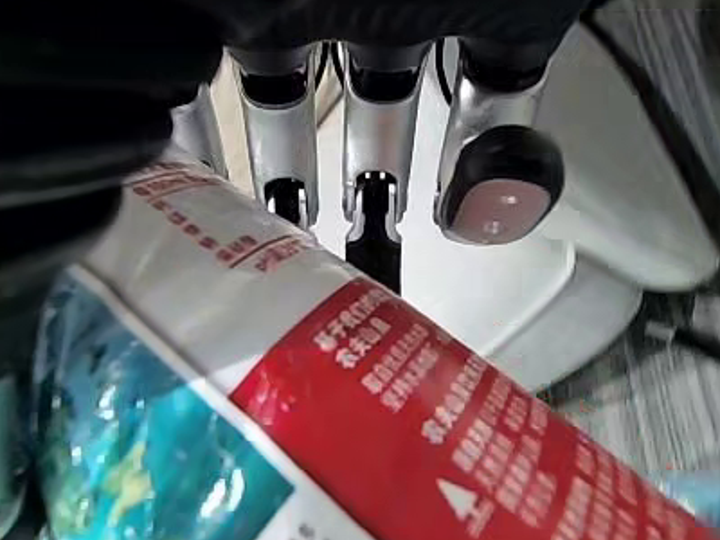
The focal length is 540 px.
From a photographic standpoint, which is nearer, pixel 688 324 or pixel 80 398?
pixel 80 398

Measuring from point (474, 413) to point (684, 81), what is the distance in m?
0.810

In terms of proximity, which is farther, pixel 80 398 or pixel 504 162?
pixel 504 162

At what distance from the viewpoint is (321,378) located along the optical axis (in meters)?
0.067

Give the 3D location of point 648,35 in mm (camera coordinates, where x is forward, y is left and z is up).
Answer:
(776, -409, 334)

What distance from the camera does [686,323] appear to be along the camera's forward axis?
25.49 inches

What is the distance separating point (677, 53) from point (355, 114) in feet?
2.544

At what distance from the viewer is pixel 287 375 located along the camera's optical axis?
0.220ft

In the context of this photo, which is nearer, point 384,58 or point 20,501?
point 20,501

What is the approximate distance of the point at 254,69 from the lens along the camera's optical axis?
120 mm

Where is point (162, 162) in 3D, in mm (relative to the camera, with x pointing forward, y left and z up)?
(90, 33, 18)

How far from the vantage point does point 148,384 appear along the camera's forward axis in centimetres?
6.8

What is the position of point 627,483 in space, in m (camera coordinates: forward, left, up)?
(0.074, -0.034, -0.027)

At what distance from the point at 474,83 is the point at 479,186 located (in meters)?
0.021

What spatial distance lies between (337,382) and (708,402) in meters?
0.677

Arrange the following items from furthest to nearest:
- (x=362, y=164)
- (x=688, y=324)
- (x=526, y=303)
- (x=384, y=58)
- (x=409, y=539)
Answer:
(x=688, y=324) > (x=526, y=303) > (x=362, y=164) > (x=384, y=58) > (x=409, y=539)

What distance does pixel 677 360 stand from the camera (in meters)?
0.653

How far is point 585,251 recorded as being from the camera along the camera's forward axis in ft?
1.550

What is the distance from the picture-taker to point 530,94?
111 mm

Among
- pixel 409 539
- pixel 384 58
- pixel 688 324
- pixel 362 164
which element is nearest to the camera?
pixel 409 539

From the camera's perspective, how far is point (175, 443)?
64 millimetres

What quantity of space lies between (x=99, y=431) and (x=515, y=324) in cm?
46.9

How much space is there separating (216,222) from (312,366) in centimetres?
2.9
